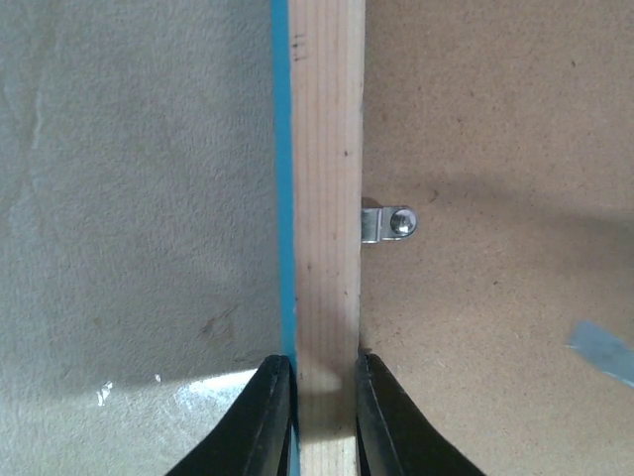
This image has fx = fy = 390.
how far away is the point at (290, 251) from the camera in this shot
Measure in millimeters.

81 mm.

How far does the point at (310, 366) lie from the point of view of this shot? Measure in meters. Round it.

0.08 m.

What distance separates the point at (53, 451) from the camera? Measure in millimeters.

95 mm.

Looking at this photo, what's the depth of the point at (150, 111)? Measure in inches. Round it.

3 in.

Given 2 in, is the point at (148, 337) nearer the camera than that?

No.

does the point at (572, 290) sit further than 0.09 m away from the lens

Yes.

